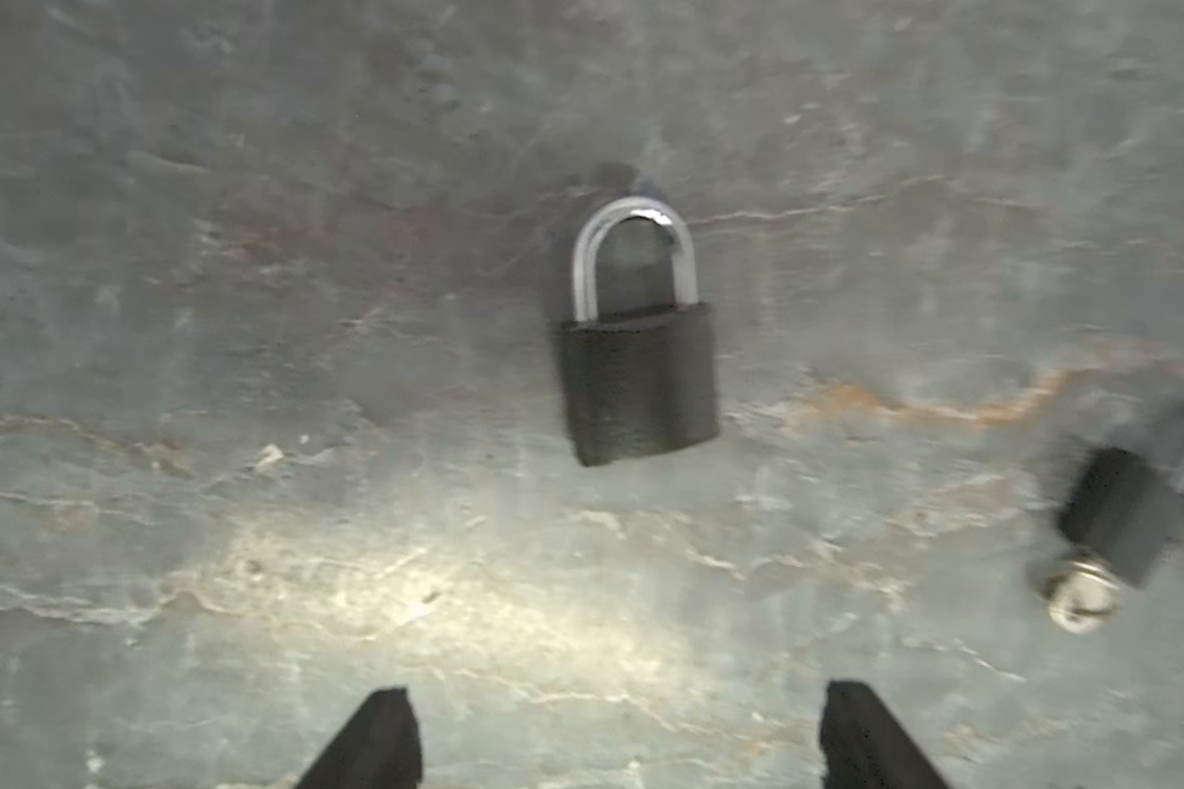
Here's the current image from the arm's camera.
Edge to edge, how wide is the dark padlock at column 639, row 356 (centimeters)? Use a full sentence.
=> The dark padlock at column 639, row 356 has a width of 3.2 cm.
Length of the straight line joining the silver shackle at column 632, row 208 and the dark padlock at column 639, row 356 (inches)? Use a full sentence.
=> The silver shackle at column 632, row 208 and the dark padlock at column 639, row 356 are 1.2 in apart.
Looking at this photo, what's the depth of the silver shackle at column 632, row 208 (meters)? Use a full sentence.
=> Seen from the camera, the silver shackle at column 632, row 208 lies at a depth of 0.150 m.
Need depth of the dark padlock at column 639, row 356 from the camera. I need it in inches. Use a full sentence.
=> In this image, the depth of the dark padlock at column 639, row 356 is roughly 5.7 in.
